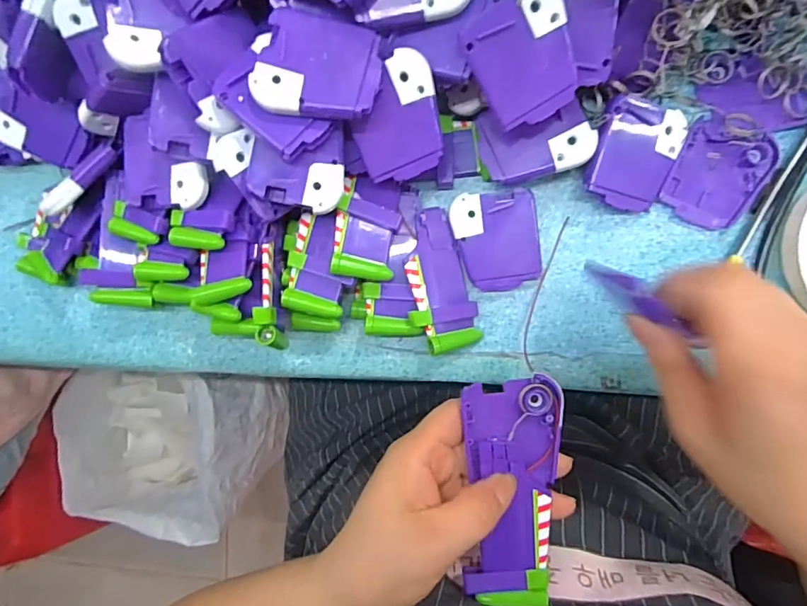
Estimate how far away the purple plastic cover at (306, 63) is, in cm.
25.2
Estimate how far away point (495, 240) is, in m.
0.31
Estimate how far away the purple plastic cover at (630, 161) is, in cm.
29.4
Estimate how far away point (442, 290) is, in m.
0.31
